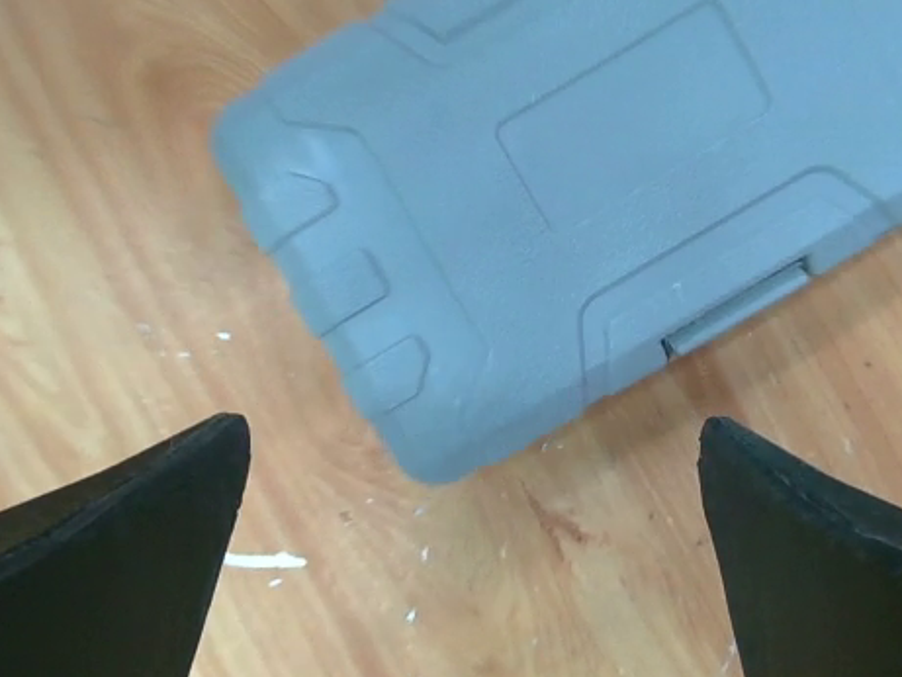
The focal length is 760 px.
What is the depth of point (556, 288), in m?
0.193
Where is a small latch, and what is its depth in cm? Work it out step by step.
Pixel: (738, 308)
Endpoints: (666, 351), (804, 270)
Size in pixels = sqrt((804 - 666)**2 + (351 - 270)**2) = 160 px
Physical size ~ 4.1 cm
Distance from the camera = focal length * physical size / size in pixels = 760 * 4.1 / 160 = 19.5 cm
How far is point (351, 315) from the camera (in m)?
0.194
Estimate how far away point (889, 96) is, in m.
0.188
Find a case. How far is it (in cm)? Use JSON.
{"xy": [627, 165], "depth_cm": 19.0}
